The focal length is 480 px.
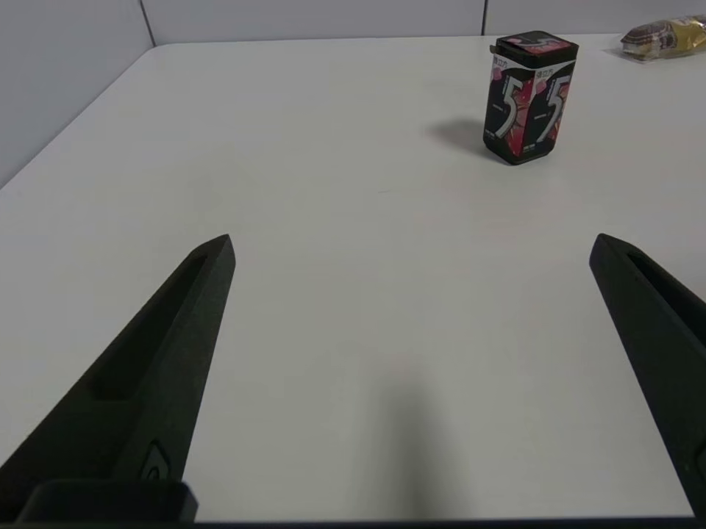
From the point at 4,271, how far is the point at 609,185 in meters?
0.433

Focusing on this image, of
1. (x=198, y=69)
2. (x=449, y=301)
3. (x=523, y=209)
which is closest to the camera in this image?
(x=449, y=301)

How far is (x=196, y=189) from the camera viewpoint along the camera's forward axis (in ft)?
1.254

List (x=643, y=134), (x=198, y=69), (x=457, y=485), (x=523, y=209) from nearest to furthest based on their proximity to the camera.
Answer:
(x=457, y=485)
(x=523, y=209)
(x=643, y=134)
(x=198, y=69)

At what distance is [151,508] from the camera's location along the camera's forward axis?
6.8cm

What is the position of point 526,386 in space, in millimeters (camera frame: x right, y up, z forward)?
(86, -60, 232)

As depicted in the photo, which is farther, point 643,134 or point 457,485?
point 643,134

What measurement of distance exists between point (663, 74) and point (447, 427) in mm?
492

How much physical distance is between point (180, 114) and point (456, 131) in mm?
277

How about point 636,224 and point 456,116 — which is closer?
point 636,224

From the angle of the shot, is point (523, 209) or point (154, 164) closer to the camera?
point (523, 209)

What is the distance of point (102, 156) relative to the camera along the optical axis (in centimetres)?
43.1

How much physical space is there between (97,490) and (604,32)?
73.7cm

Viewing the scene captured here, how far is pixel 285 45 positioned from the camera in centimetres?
62.4

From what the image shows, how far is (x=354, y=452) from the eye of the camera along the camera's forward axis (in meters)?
0.219

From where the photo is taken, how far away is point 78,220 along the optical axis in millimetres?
364

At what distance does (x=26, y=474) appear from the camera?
7.5 cm

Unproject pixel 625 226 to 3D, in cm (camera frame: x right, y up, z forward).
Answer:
(18.4, 2.6, 31.2)

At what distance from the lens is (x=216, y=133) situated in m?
0.448

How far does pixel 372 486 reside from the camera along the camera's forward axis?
20.8cm

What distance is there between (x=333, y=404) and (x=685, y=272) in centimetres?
22.4

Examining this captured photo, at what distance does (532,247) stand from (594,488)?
15.1cm

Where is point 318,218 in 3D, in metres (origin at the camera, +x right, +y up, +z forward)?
(-0.024, 0.033, 0.340)
